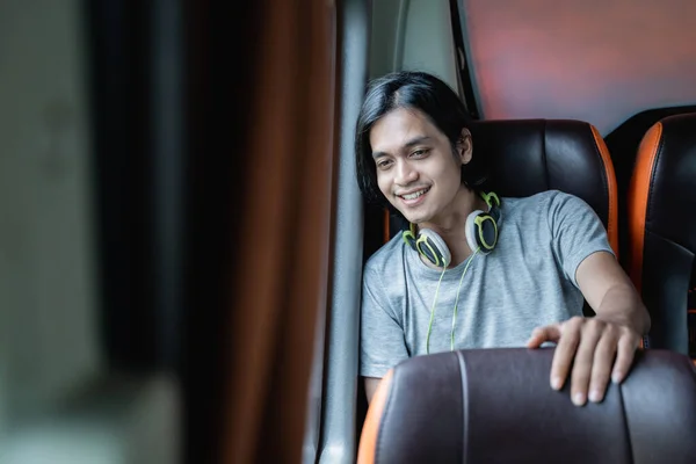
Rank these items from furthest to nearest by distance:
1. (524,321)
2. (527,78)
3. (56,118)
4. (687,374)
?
(527,78), (524,321), (687,374), (56,118)

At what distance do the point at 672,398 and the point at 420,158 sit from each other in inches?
30.2

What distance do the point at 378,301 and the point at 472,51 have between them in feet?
3.37

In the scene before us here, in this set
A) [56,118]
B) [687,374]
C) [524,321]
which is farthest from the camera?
[524,321]

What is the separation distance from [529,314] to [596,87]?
980 mm

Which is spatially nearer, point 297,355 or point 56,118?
point 56,118

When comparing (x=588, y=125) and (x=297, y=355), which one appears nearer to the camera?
(x=297, y=355)

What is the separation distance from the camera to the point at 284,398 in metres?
1.04

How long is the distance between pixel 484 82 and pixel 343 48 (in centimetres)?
80

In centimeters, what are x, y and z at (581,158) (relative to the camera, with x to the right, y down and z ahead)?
(58, -18, 151)

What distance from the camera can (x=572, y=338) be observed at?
82cm

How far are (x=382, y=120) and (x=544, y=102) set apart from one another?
2.77 feet

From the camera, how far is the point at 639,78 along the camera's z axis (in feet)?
6.33

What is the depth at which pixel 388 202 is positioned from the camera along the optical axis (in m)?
1.48

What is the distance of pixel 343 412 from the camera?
1.32 metres

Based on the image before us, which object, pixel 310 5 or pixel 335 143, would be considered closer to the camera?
pixel 310 5

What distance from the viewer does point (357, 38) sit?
135 cm

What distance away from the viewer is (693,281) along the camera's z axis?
1.72 m

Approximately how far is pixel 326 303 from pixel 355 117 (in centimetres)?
44

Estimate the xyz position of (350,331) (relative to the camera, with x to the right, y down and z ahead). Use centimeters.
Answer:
(1, 22, 135)

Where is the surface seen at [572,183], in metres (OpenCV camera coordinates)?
(0.56, -0.12, 1.51)

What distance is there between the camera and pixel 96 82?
1.80 ft

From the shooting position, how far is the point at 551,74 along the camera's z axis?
196 cm
